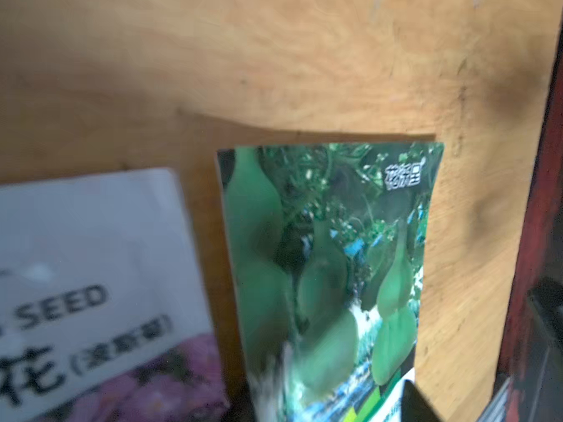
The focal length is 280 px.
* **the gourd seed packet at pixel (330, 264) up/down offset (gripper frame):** 3 cm up
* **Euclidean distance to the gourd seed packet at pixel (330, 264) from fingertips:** 4 cm
